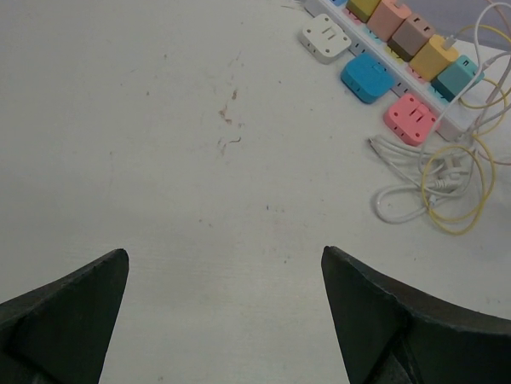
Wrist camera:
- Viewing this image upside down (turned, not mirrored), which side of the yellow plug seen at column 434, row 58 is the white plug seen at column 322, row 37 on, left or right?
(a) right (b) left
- (a)
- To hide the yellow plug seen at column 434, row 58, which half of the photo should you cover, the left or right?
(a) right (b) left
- (a)
